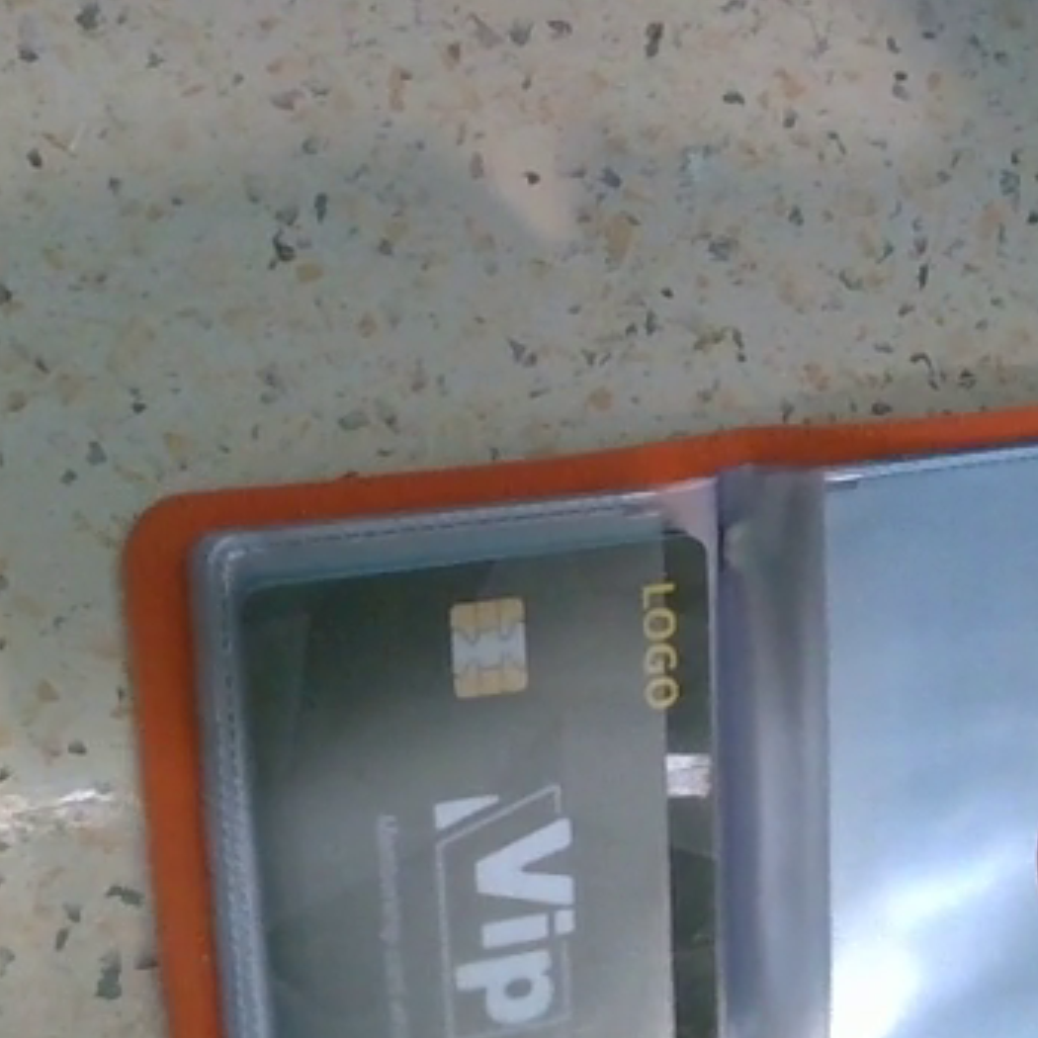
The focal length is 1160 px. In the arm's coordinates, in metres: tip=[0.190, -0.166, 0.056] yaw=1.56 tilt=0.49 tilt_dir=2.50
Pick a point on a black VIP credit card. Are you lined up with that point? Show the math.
Black VIP credit card: pixel (455, 834)
Spot straight below the gripper: (369, 665)
Offset right in the image ≈ 0.010 m
Offset up in the image ≈ -0.021 m
Image right, in the arm's axes = (cos(yaw), sin(yaw)) = (cos(1.56), sin(1.56)) = (0.011, 1.000)
Image up, in the arm's axes = (-sin(yaw), cos(yaw)) = (-1.000, 0.011)
Move = offset right × image right + offset up × image up = 0.010 × (0.011, 1.000) + (-0.021) × (-1.000, 0.011) = (0.021, 0.010) m
New position = tip + move = (0.190, -0.166) + (0.021, 0.010) = (0.211, -0.156) m
Distance to move = √(0.021² + 0.010²) = 0.023 m
Lined up (within 0.02 m)? 0.023 ≥ 0.02, so no
